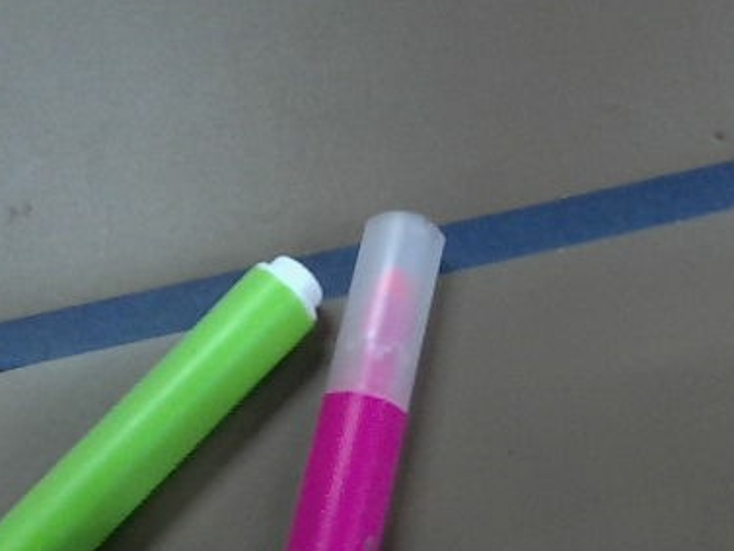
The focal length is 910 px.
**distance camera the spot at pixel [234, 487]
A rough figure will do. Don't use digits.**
Sixteen centimetres.

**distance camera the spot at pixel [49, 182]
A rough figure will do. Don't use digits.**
Eighteen centimetres.

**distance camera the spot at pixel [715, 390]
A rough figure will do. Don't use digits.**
Seventeen centimetres.

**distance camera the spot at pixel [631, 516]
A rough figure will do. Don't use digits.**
Sixteen centimetres.

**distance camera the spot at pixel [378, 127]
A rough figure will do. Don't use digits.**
Nineteen centimetres.

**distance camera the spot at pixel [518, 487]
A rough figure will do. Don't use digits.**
Seventeen centimetres.

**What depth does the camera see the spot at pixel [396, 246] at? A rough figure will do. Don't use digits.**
Seventeen centimetres.

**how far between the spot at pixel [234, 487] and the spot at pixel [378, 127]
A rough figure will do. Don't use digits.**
Eight centimetres.

